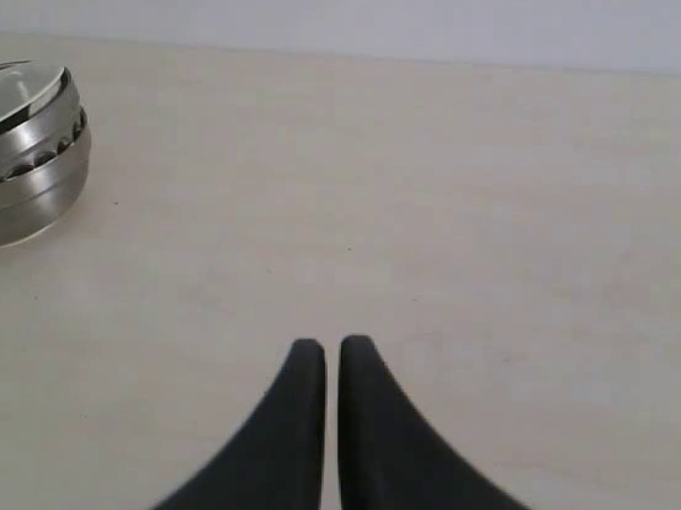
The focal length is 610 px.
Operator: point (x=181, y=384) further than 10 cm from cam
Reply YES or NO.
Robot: YES.
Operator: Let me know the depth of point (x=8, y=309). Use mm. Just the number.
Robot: 366
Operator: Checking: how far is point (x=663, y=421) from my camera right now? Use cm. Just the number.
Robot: 31.1
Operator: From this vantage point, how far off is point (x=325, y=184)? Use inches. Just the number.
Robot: 18.4
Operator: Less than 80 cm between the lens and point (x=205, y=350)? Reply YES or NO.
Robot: YES.
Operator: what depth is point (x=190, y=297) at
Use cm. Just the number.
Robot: 37.3
